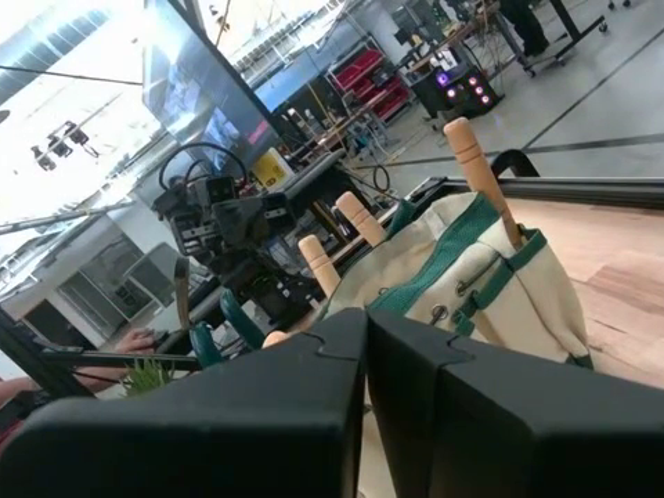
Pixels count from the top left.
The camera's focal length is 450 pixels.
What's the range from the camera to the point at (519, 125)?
12.0 ft
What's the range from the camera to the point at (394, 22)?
17.2 ft
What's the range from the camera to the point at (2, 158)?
13.0 ft
